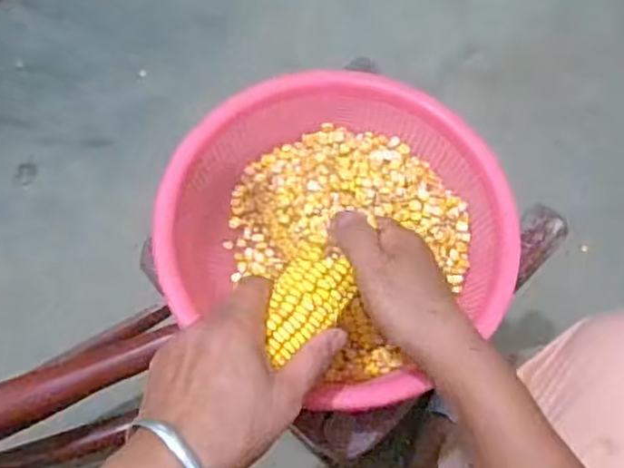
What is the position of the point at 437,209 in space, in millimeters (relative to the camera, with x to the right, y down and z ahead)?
(109, -21, 555)

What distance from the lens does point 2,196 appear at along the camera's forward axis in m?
1.047

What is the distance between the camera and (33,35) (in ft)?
3.657

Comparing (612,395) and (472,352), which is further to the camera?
(612,395)

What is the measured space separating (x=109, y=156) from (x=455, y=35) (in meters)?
0.626

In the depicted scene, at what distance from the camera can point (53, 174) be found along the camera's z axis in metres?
1.060

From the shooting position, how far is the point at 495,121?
109.6 centimetres

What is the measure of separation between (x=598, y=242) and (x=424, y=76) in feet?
1.344

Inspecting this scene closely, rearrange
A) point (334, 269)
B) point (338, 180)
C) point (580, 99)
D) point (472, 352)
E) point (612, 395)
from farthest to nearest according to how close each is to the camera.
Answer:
point (580, 99) → point (338, 180) → point (612, 395) → point (334, 269) → point (472, 352)

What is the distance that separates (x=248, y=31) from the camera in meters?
1.138

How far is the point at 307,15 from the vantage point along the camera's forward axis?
3.789 feet

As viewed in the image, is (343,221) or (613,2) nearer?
(343,221)

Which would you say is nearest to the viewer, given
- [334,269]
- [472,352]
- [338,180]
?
[472,352]

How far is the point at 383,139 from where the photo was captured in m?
0.585

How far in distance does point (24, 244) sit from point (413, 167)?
745mm

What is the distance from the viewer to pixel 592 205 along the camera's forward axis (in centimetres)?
105.3

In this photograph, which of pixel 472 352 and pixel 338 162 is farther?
pixel 338 162

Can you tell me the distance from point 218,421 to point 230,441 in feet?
0.042

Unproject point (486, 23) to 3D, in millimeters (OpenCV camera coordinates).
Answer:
(309, -373, 1130)

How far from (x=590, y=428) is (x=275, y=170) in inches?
13.04

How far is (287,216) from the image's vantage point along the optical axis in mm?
551

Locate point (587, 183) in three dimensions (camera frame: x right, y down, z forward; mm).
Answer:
(460, -84, 1058)

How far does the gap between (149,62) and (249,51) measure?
0.558ft
